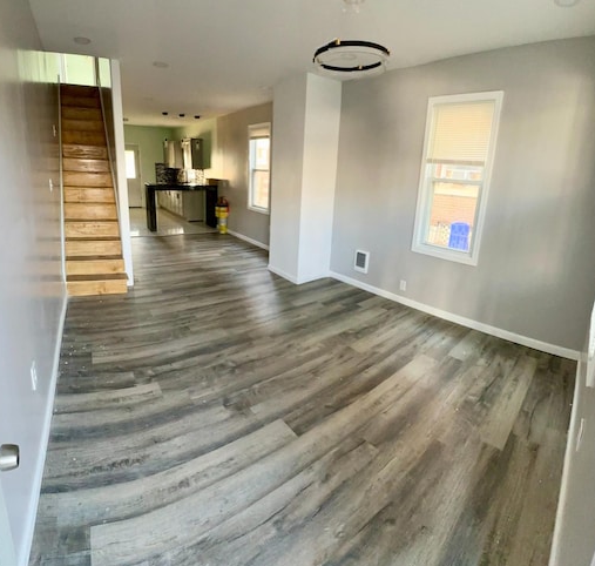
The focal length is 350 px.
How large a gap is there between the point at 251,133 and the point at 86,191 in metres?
3.14

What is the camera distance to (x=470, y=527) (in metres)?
1.74

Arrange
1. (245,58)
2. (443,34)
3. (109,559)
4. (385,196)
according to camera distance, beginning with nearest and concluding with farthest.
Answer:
(109,559) → (443,34) → (245,58) → (385,196)

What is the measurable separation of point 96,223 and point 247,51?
300cm

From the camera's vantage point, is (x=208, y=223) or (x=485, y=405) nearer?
(x=485, y=405)

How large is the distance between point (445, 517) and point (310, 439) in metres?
0.75

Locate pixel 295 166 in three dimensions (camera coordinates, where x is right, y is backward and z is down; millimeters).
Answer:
(-37, -4481, -1560)

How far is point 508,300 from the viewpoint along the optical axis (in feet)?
11.4

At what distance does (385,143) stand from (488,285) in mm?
1963

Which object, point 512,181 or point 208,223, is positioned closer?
point 512,181

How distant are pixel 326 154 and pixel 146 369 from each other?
11.1 ft

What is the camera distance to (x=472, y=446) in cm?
221

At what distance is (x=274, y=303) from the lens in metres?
4.10

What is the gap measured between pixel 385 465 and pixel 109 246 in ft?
13.7

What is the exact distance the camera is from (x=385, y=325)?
3700 mm

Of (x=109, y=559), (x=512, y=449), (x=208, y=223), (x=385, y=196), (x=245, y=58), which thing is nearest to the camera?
(x=109, y=559)

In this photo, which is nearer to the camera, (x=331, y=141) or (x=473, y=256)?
(x=473, y=256)

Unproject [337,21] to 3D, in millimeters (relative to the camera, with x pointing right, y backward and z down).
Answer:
(317, -2623, -2092)

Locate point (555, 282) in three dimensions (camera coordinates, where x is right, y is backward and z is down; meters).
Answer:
(2.27, -3.17, -0.03)

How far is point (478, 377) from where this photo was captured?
2.92 m

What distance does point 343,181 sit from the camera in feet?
15.2

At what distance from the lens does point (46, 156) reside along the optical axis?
9.97 feet

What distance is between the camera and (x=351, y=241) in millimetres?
4746
